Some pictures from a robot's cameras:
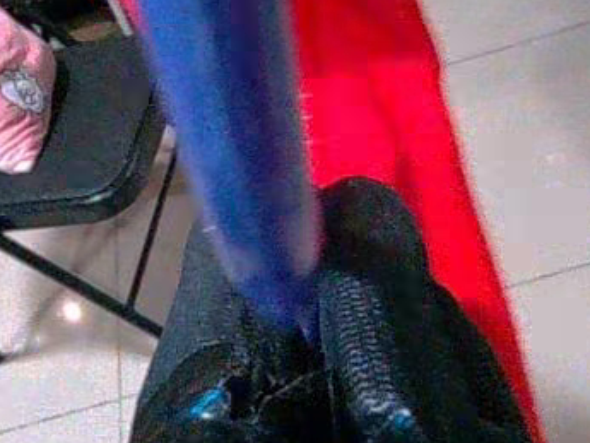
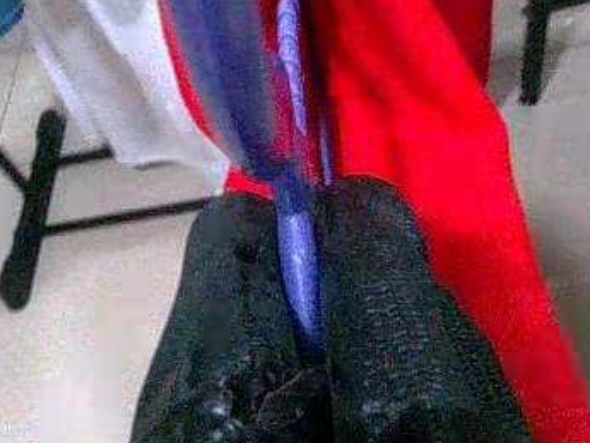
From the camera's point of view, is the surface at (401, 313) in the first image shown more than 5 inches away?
no

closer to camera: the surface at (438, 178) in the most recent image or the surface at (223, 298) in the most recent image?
the surface at (223, 298) in the most recent image

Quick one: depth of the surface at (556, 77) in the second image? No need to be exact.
approx. 43 inches

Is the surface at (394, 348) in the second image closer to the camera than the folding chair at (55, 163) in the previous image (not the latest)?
yes

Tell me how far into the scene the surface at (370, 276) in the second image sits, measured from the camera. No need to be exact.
approx. 3 inches

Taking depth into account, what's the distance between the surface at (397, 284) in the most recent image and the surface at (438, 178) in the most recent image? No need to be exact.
approx. 3 inches

